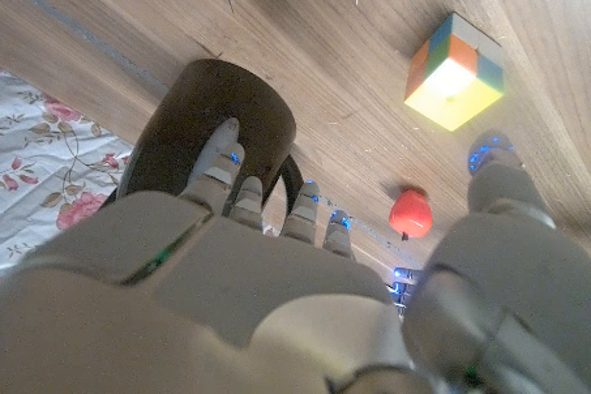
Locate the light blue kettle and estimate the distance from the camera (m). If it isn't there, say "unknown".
unknown
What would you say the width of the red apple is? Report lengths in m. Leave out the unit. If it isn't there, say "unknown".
0.053
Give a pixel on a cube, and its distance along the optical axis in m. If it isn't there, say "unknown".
[455, 71], 0.193 m
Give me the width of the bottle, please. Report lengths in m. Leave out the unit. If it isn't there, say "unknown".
unknown
